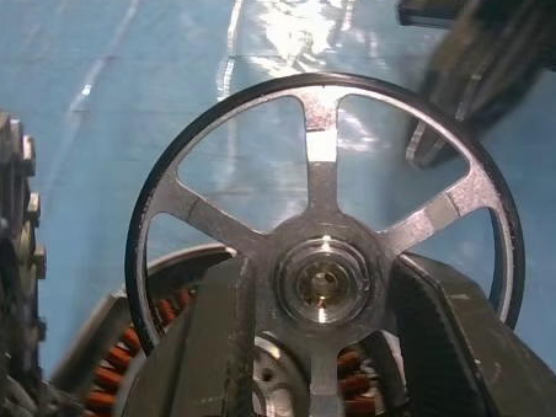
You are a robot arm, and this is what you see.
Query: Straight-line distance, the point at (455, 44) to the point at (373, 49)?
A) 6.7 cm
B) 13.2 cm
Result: A) 6.7 cm
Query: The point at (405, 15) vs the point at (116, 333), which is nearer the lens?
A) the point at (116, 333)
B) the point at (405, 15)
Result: A) the point at (116, 333)
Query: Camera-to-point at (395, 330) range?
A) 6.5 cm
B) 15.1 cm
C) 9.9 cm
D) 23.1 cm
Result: C) 9.9 cm
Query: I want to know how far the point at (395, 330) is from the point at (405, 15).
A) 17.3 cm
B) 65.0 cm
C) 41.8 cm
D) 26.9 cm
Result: A) 17.3 cm
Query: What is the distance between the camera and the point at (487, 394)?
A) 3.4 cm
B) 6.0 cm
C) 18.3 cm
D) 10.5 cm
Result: B) 6.0 cm
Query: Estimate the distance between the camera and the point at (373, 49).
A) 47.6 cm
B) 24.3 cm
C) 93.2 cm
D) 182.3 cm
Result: B) 24.3 cm
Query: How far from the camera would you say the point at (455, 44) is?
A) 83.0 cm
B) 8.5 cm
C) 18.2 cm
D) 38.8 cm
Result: C) 18.2 cm
